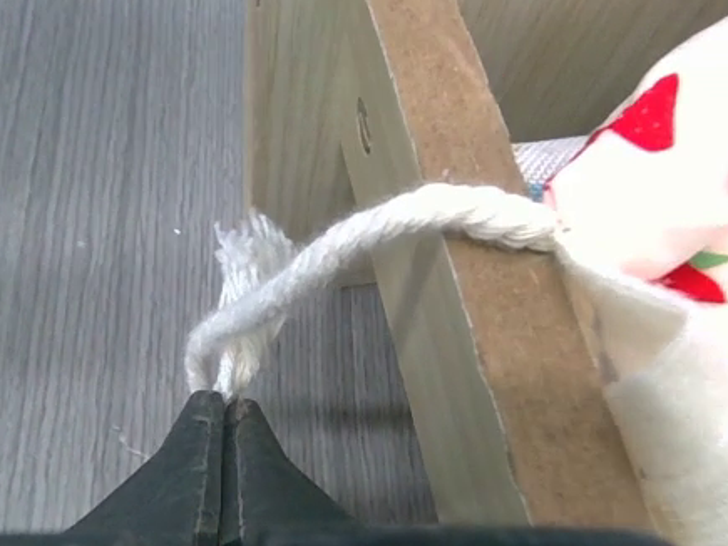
In camera coordinates, the point at x=128, y=312 has a depth of 20.8 centimeters.
Seen from the camera, the point at x=251, y=464 lies at a depth of 10.0 centimeters.
distance from the point at x=686, y=74 to the point at x=69, y=59 is roughly 21.6 centimeters
